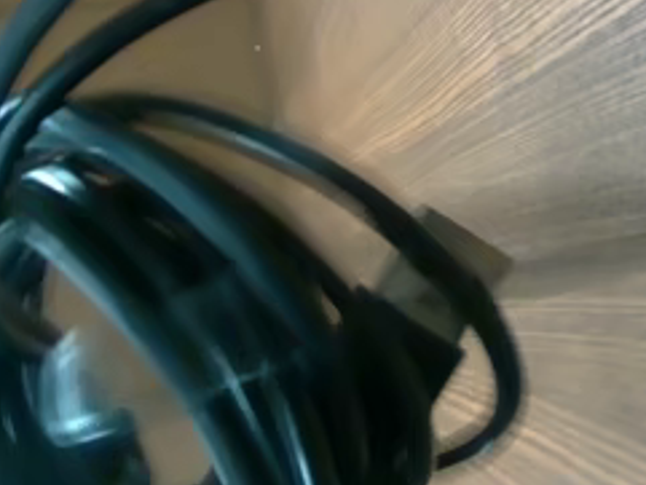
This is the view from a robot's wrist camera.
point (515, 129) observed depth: 0.32 m
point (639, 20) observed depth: 0.23 m
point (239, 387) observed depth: 0.08 m
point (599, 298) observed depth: 0.28 m
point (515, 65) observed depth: 0.31 m
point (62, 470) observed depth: 0.12 m
